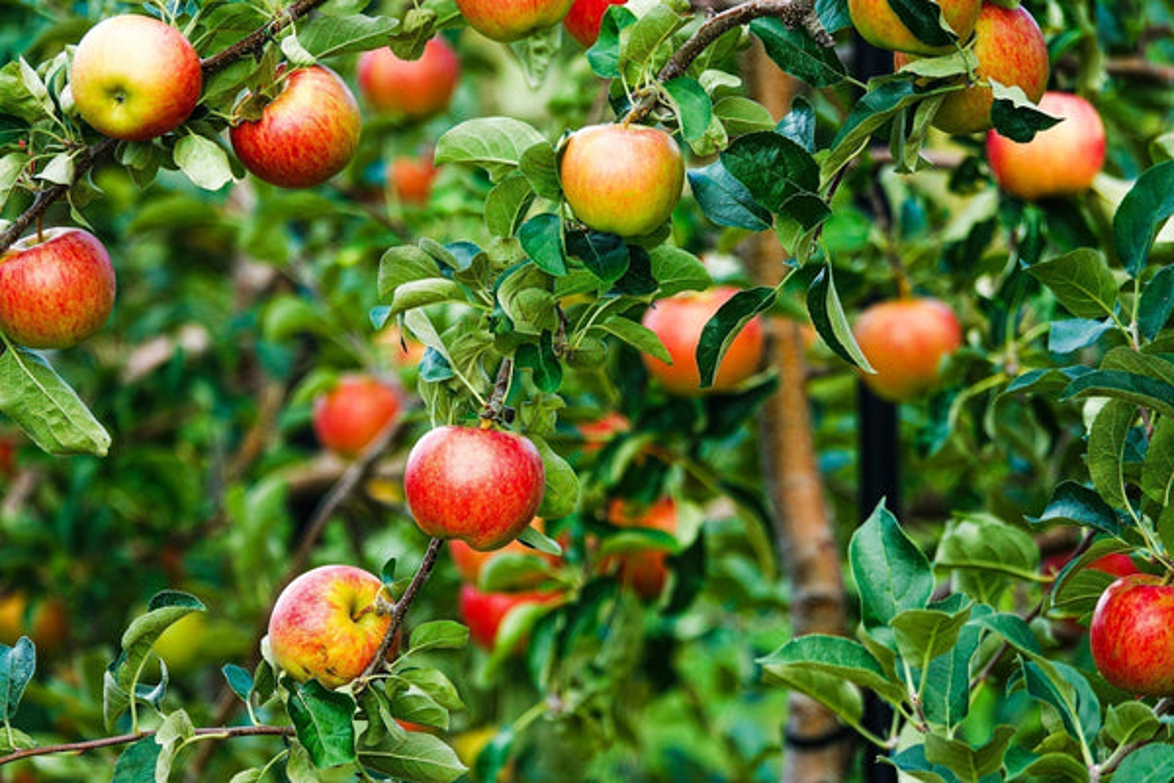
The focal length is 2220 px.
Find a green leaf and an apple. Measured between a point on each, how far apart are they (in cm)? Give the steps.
Green leaf: pixel (834, 662), depth ≈ 118.6 cm
Apple: pixel (474, 484), depth ≈ 117.4 cm
Offset in the image plane ≈ 21.5 cm
Depth offset = 118.6 - 117.4 = 1.2 cm
Total distance = sqrt(offset in the image plane^2 + depth offset^2) = sqrt(21.5^2 + 1.2^2) = 21.5 cm
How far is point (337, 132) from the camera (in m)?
1.243
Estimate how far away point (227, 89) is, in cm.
121.0
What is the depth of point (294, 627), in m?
1.181
